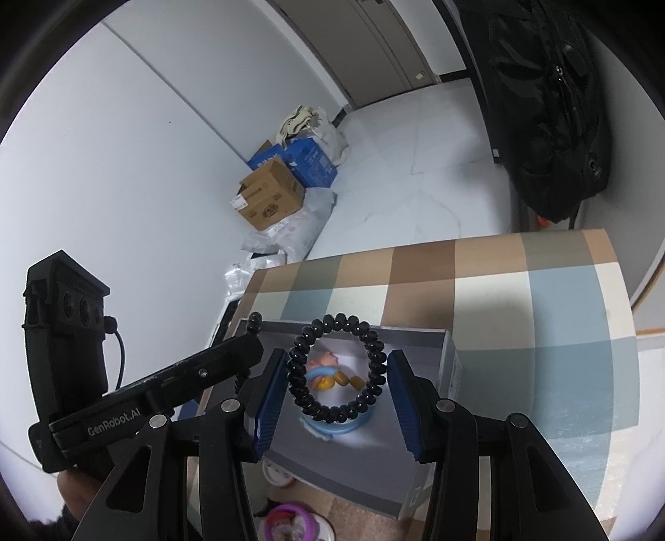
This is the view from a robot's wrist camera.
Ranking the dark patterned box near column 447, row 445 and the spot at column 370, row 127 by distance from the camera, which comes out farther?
not in the image
